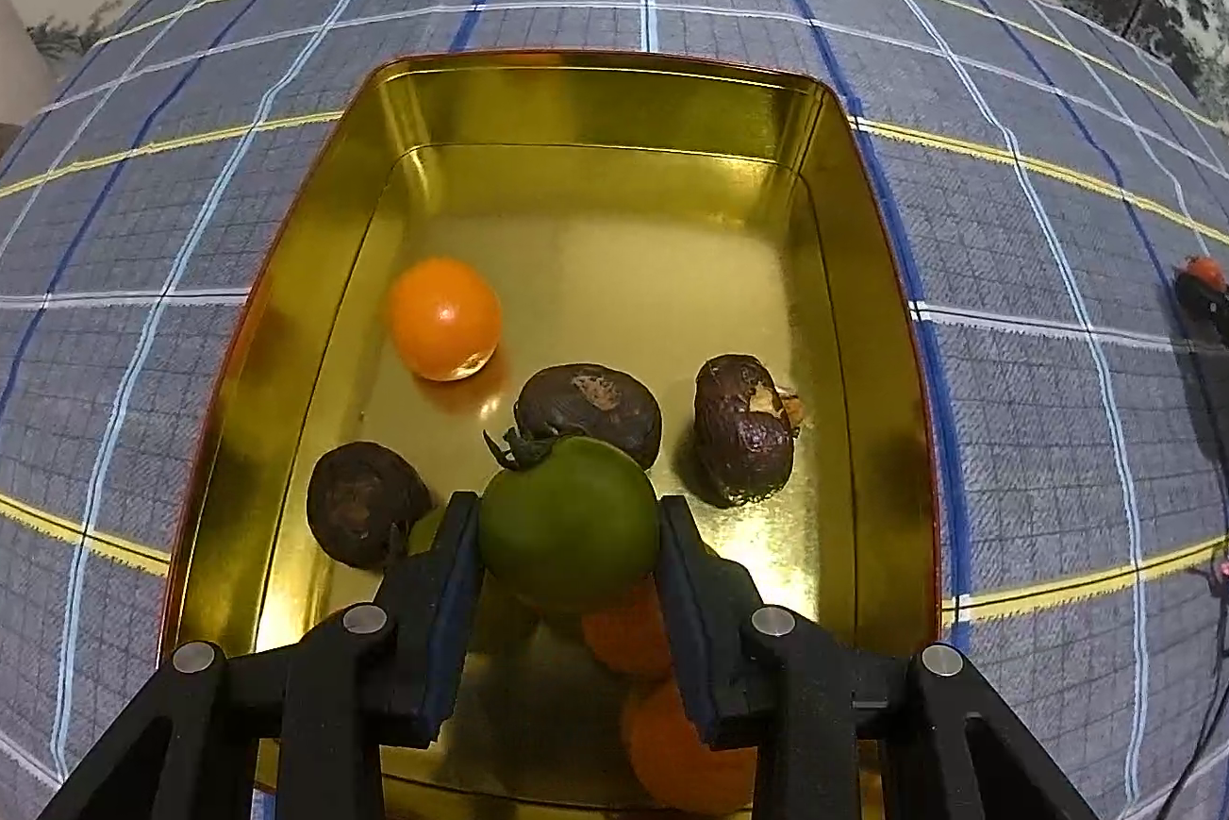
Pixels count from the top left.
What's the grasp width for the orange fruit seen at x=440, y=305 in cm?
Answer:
~3.4 cm
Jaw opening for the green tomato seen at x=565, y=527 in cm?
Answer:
~3.5 cm
